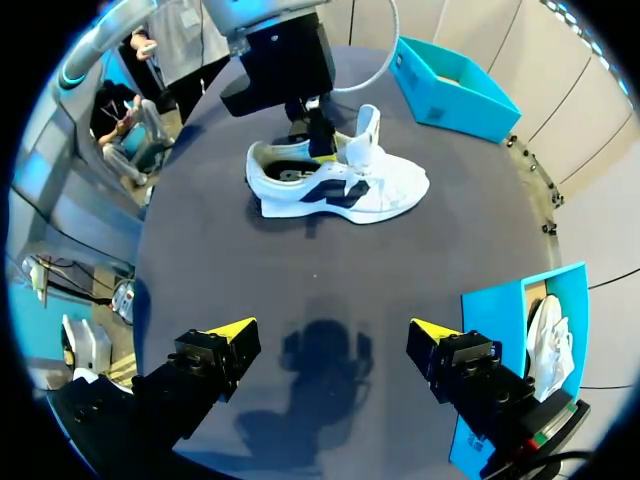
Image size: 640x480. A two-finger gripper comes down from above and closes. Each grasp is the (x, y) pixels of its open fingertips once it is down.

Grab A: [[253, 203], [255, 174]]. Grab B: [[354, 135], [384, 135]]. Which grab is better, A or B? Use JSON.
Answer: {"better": "B", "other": "finger_hits_object"}

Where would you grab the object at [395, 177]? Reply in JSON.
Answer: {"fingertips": [[353, 136], [383, 131]]}

